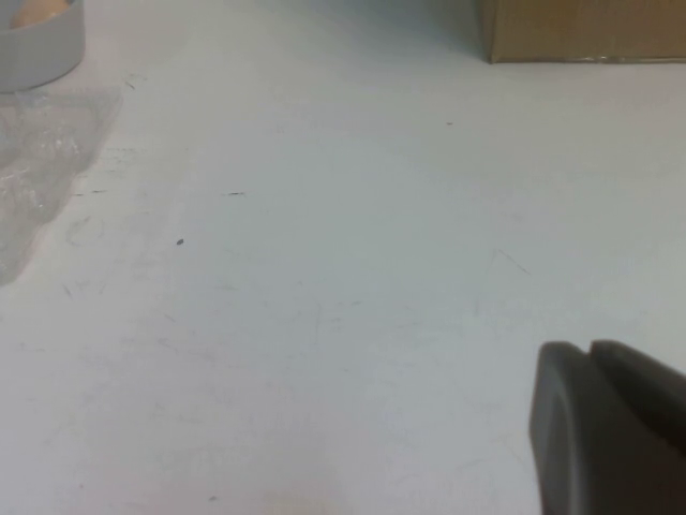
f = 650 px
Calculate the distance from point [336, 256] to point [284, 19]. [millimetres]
281 mm.
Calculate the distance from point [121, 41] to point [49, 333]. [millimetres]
299 mm.
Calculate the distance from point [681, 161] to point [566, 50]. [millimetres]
129 mm.
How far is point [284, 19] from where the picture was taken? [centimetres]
52.7 cm.
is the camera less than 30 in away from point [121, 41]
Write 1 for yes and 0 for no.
1
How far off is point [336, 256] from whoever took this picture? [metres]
0.328 m.
